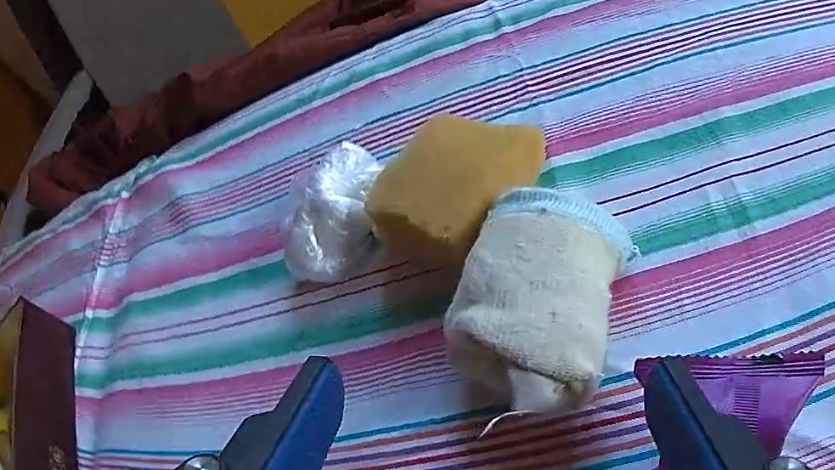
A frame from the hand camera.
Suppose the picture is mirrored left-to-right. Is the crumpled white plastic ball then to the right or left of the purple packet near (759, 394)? right
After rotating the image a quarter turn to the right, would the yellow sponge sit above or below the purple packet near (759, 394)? above
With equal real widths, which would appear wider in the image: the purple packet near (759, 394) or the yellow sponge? the purple packet
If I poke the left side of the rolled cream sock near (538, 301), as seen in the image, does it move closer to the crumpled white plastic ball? no
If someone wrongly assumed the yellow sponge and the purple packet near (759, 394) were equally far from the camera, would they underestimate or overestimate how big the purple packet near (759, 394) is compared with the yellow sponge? overestimate
